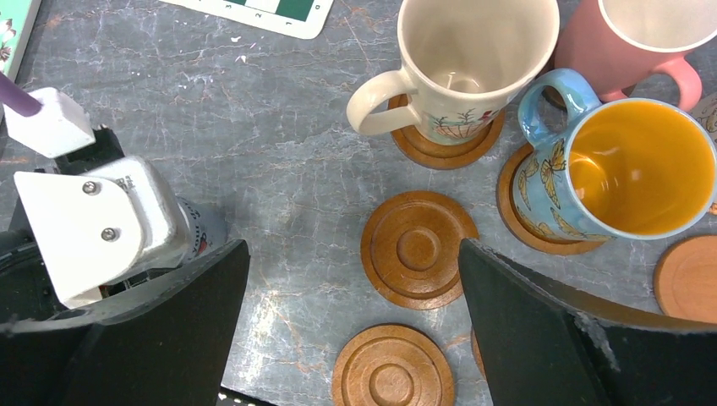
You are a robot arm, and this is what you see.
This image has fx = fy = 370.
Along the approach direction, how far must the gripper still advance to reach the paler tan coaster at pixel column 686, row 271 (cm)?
Approximately 7.0 cm.
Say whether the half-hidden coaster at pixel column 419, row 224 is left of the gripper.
No.
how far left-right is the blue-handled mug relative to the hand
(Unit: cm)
Right 21.6 cm.
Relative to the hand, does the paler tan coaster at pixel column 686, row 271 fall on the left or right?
Right.
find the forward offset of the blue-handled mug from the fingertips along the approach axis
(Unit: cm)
Approximately 12.5 cm.
